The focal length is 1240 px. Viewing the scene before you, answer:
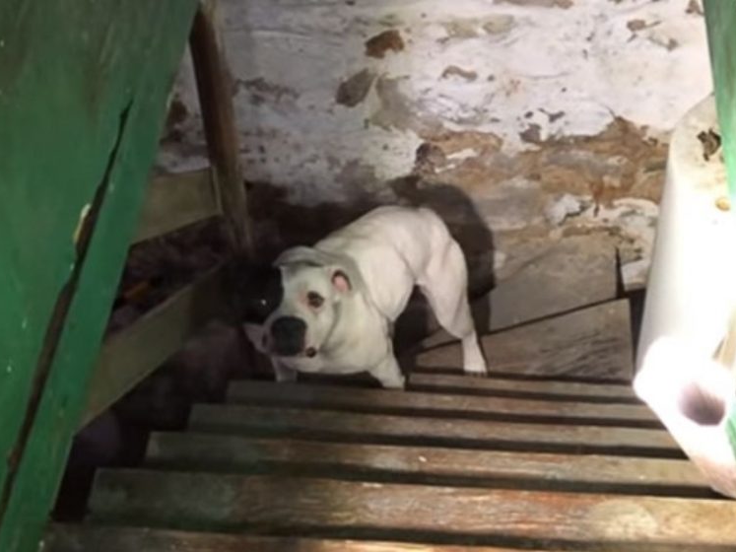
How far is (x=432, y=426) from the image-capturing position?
245cm

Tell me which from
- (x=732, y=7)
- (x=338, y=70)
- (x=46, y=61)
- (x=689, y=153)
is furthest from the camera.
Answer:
(x=338, y=70)

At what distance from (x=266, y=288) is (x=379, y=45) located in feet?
2.06

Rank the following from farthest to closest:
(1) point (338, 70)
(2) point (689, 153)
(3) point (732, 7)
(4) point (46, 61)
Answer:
(1) point (338, 70) > (2) point (689, 153) > (3) point (732, 7) > (4) point (46, 61)

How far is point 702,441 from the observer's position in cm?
183

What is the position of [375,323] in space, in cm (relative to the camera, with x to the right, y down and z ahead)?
(2, 10, 269)

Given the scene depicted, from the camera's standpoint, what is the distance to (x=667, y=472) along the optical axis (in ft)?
7.20

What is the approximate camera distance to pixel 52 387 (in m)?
1.58

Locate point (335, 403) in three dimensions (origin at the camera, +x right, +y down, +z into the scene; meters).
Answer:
(-0.07, 0.27, 2.67)

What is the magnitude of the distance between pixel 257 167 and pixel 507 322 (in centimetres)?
80

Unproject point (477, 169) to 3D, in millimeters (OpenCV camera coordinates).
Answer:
(268, -262, 3049)

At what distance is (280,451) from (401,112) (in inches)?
39.0

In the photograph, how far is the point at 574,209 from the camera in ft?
10.3

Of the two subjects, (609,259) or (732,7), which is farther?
(609,259)

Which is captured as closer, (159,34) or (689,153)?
(159,34)

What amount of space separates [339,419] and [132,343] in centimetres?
44

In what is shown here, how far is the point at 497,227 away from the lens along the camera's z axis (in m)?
3.22

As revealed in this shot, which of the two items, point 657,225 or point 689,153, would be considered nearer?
point 689,153

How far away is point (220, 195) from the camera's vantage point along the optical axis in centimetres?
282

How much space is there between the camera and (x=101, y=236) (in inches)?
67.8

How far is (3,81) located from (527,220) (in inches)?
81.9

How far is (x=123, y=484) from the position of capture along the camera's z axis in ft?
6.80

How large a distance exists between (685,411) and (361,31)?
125 centimetres
